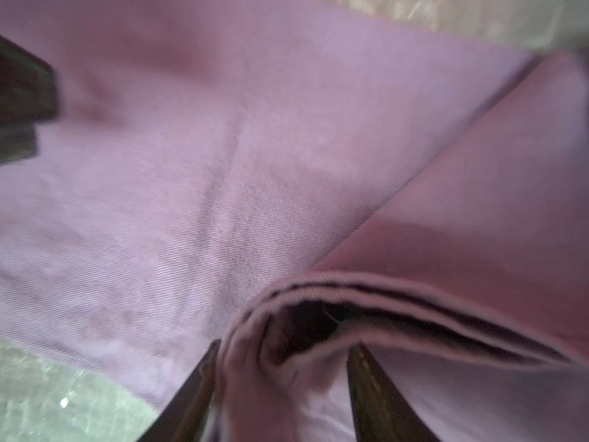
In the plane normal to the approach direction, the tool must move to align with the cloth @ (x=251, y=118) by 0.8 in to the left and 2.8 in up.
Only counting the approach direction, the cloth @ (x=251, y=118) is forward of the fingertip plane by 3.9 in.
